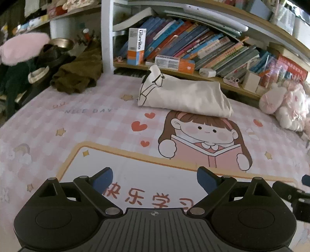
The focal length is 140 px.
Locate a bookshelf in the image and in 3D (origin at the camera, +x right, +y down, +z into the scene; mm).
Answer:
(193, 46), at (143, -322, 454)

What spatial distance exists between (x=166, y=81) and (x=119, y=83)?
0.537 ft

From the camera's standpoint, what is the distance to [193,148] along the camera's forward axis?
0.27 meters

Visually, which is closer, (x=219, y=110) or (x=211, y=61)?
(x=219, y=110)

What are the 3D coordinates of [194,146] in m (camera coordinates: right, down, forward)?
(0.076, 0.024, 0.277)

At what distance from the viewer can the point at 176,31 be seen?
438mm

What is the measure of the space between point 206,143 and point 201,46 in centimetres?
38.6

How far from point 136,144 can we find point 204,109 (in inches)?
7.45

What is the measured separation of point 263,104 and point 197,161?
1.305 ft

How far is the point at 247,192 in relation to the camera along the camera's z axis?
6.6 centimetres

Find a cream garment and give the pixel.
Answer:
(186,96)

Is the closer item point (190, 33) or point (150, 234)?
point (150, 234)

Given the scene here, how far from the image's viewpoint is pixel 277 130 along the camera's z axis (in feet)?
1.17

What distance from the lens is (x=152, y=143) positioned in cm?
27.1

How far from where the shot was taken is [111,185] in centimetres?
19.9

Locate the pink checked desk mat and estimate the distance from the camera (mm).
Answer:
(87, 124), 295 mm

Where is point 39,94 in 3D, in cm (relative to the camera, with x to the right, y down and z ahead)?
(-41.9, -14.2, 39.0)

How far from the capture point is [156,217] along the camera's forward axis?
55 millimetres

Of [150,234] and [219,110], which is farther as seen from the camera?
[219,110]

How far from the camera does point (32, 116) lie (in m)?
0.30
